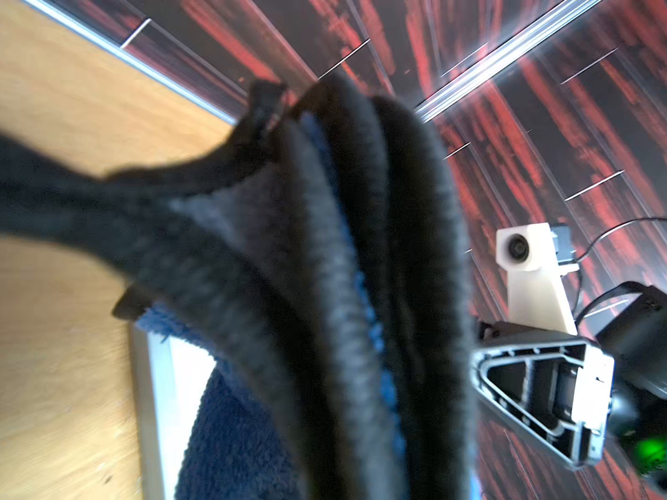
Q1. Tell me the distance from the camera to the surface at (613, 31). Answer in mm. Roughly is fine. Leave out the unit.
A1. 543

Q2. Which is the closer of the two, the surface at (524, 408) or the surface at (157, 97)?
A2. surface at (524, 408)

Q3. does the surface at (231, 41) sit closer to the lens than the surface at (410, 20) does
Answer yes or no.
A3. yes

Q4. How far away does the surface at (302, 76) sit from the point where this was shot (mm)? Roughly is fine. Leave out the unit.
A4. 501

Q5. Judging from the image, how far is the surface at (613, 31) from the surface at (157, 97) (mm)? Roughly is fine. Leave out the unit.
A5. 878

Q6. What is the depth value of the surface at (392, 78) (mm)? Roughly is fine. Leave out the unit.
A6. 583

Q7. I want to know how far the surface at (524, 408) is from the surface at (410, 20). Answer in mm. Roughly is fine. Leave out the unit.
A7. 568

